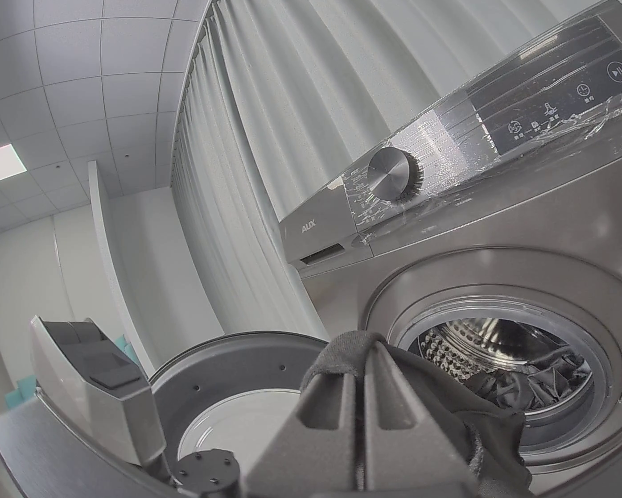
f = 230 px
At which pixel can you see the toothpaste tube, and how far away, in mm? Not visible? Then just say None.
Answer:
None
Any drum in view? (yes/no)
Answer:
Yes
Depth of pixel x=178, y=133 from the viewer (mm)?
Answer:
Maybe 2786 mm.
